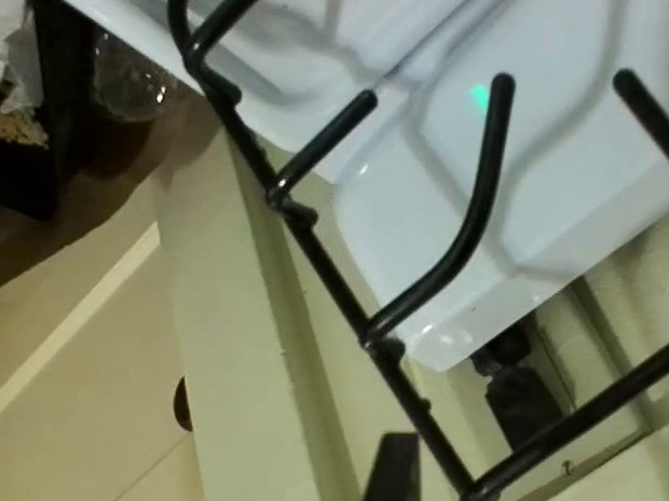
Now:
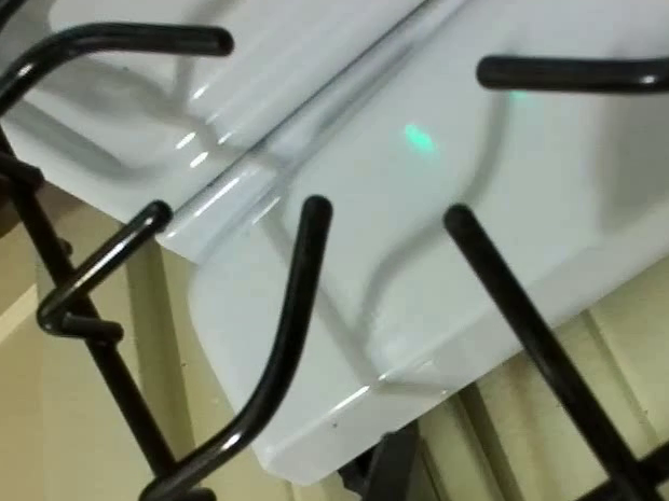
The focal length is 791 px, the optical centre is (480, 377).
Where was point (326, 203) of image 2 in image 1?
[510, 78]
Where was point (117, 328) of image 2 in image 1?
[314, 213]
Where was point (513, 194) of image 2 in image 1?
hidden
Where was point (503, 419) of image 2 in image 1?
[613, 307]
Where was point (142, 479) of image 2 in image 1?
[282, 387]
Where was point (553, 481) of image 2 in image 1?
hidden
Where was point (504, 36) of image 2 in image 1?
out of view
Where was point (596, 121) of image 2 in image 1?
out of view
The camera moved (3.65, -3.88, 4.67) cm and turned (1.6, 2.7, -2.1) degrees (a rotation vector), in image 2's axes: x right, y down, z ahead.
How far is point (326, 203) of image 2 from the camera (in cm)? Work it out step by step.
In image 1: (510, 78)
Lens distortion: small
Corrected for the turn = (510, 78) rotated by (-1.6, -2.7, 2.1) degrees = (483, 104)
Shift in x = 483 - 326 = 157 px
Pixels from centre = 483 - 480 = 3 px
Depth = (focal length * move right - pixels from centre * move ahead) / shift = (791 * 3.65 - 3 * 4.67) / 157 = (2887.15 - 14.01) / 157 = 2873.14 / 157 = 18.3 cm
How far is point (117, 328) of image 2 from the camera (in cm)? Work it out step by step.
In image 1: (314, 213)
Lens distortion: small
Corrected for the turn = (314, 213) rotated by (-1.6, -2.7, 2.1) degrees = (281, 228)
Shift in x = 281 - 117 = 164 px
Pixels from centre = 281 - 480 = -199 px
Depth = (focal length * move right - pixels from centre * move ahead) / shift = (791 * 3.65 - (-199) * 4.67) / 164 = (2887.15 - (-929.33)) / 164 = 3816.48 / 164 = 23.3 cm
